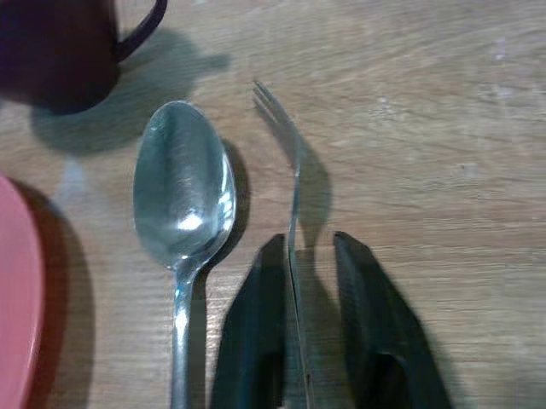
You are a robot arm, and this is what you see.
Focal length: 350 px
Does pixel <502, 305> or pixel <349, 151> sit farther from the camera?
pixel <349, 151>

How far back from the lens is pixel <429, 299>?
10 cm

In this picture, how far from the camera is pixel <369, 71>?
14 cm

I'm checking: pixel <513, 364> further than 4.8 cm from the camera?
yes

What's the distance from my viewpoint to pixel <405, 121>?
13 cm

